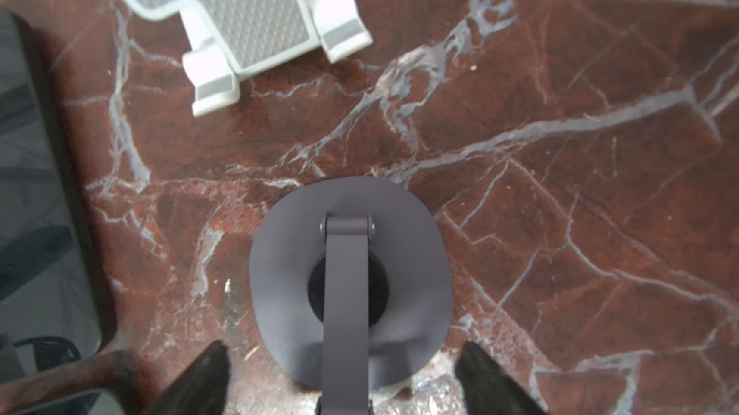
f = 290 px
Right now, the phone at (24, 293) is 0.142 meters from the gripper tips.
